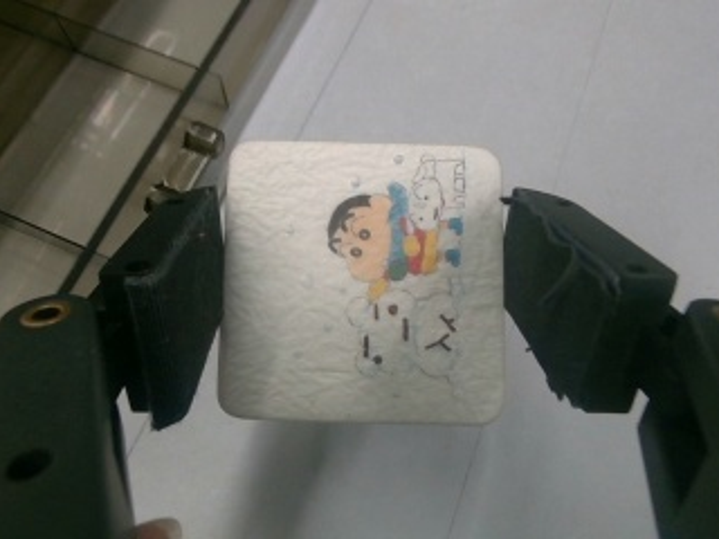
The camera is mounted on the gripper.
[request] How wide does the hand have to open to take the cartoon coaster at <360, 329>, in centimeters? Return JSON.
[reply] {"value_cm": 5.2}
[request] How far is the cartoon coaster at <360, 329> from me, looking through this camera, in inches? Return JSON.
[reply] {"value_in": 3.5}
